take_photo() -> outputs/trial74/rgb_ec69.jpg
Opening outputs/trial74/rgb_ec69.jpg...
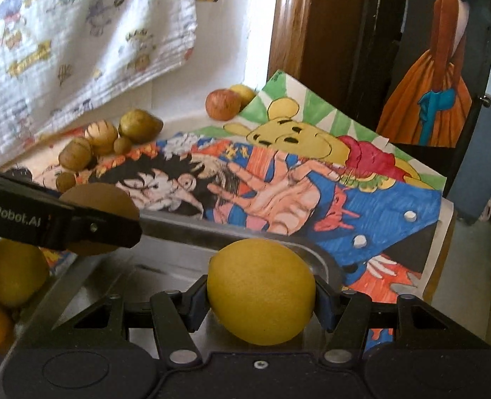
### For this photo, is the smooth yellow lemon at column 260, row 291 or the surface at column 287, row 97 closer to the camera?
the smooth yellow lemon at column 260, row 291

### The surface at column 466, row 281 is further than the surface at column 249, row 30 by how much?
44.7 centimetres

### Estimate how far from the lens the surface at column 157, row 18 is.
32.7 centimetres

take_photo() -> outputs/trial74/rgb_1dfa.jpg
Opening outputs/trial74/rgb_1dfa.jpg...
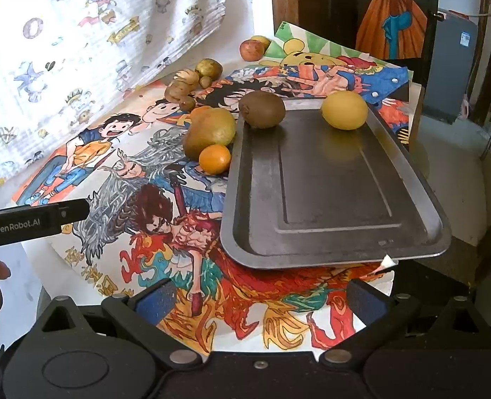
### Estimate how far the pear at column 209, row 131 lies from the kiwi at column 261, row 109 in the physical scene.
8.0 centimetres

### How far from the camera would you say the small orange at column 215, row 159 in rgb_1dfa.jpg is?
27.9 centimetres

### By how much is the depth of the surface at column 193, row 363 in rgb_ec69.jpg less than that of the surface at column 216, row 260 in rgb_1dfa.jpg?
15.3 centimetres

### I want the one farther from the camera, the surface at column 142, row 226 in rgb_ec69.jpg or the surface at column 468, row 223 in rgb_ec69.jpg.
the surface at column 468, row 223 in rgb_ec69.jpg

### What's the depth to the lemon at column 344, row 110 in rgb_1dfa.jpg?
30.3 centimetres

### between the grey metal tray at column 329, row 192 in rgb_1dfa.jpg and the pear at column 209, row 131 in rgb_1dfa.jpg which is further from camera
the pear

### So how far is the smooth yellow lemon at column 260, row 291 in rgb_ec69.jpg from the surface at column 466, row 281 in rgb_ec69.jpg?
141.8 centimetres

